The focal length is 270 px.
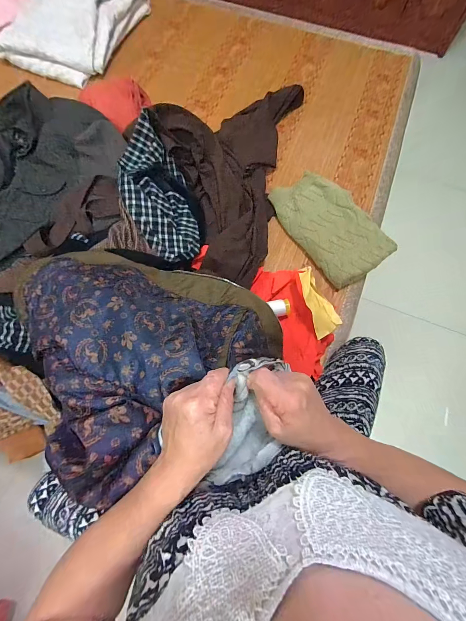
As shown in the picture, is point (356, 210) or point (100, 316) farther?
point (356, 210)

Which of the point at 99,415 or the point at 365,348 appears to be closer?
the point at 99,415

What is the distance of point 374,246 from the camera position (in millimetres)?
745

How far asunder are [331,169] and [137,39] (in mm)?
938

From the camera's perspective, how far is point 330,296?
73.0cm

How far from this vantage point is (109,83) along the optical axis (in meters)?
0.735

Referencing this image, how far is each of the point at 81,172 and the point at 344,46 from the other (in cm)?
112.4

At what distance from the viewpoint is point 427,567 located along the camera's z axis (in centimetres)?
18.1

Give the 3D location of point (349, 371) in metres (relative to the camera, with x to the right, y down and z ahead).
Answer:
(0.262, 0.137, 0.610)

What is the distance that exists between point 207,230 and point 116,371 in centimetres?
49.7

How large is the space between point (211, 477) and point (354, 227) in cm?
71.9

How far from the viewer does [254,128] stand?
86.9cm

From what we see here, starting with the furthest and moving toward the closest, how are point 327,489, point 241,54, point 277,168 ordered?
point 241,54 > point 277,168 > point 327,489

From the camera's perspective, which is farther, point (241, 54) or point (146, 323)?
point (241, 54)

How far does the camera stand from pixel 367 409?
0.573m

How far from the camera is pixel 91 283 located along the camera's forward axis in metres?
0.407

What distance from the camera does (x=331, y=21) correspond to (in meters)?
1.638

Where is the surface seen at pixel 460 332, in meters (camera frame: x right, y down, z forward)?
(0.996, 0.095, 1.189)

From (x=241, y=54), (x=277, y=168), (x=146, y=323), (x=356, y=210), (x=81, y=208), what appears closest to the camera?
(x=146, y=323)

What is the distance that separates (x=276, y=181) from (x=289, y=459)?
0.800 meters

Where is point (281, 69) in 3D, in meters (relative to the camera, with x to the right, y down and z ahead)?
(0.178, -0.891, 1.006)

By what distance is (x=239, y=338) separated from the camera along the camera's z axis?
1.214 ft

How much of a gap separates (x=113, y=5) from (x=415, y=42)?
1.653 m
